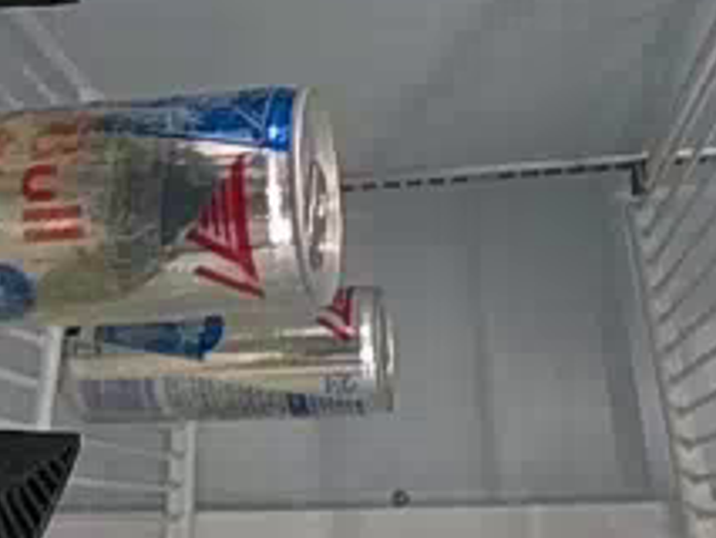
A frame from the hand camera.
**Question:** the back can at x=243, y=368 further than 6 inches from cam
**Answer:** yes

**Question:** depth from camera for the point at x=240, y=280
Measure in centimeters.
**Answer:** 15.2 centimeters

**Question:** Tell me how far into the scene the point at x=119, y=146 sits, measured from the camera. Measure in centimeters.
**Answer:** 15.1 centimeters

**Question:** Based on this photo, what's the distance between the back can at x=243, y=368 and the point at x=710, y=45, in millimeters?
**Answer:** 238 millimeters

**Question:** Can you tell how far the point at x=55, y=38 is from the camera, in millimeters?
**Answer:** 306 millimeters

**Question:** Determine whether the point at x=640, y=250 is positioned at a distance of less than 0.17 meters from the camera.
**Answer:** no

